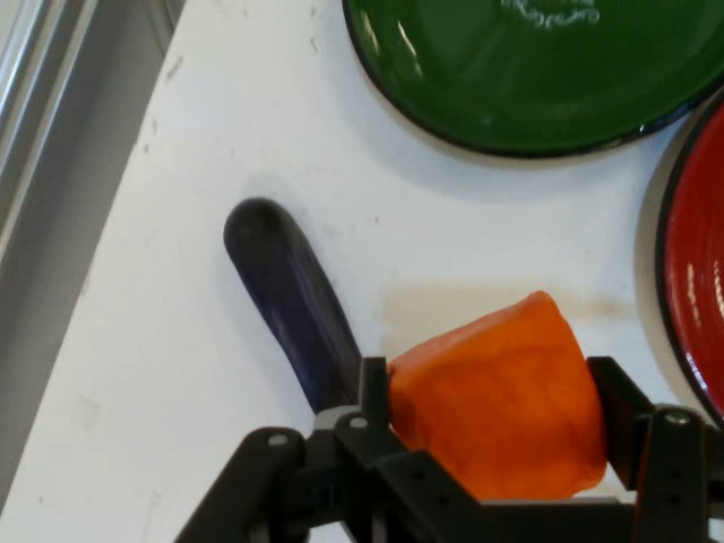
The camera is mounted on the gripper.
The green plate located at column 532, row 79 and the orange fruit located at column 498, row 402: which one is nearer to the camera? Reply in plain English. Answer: Going with the orange fruit.
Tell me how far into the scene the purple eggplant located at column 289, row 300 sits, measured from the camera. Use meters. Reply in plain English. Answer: Approximately 0.371 m.
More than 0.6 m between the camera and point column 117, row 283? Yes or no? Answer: No
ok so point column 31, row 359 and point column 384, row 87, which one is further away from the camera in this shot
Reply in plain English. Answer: Point column 31, row 359 is farther.
